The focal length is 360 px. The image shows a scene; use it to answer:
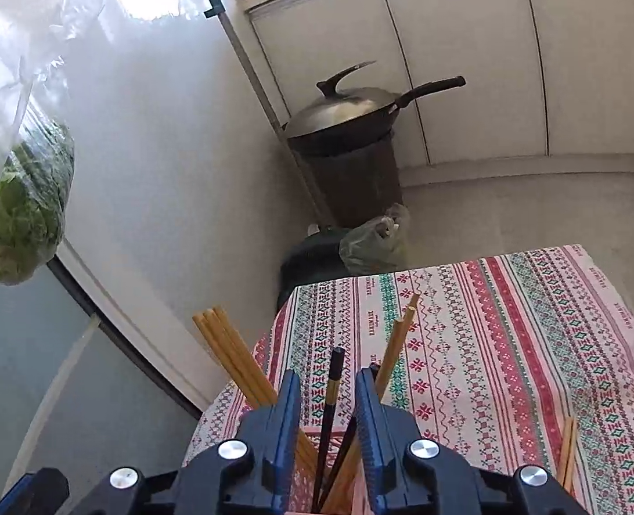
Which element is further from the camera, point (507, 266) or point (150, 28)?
point (150, 28)

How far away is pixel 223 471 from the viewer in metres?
0.07

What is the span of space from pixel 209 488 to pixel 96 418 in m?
0.36

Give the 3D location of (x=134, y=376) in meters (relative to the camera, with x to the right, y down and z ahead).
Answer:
(-0.227, 0.141, 0.384)

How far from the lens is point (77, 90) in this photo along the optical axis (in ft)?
1.35

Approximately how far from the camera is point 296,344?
0.47 meters

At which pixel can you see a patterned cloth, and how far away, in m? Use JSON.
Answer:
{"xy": [535, 351], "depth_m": 0.323}

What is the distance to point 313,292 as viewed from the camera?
1.764 feet

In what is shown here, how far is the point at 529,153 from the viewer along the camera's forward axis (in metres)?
0.97

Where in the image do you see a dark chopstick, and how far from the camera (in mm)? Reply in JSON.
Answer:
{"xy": [332, 392], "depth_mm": 220}

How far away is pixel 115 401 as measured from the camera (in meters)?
0.34

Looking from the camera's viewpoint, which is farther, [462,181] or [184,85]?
[462,181]

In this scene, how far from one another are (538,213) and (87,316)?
1.07 meters

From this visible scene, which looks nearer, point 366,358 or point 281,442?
point 281,442

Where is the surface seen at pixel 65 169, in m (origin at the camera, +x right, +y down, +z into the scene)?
(-0.209, -0.080, 0.239)

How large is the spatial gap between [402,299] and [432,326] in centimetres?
6.3

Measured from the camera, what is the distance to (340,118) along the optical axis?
0.78 metres

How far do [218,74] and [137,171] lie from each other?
386 mm

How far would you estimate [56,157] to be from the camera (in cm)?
22.6
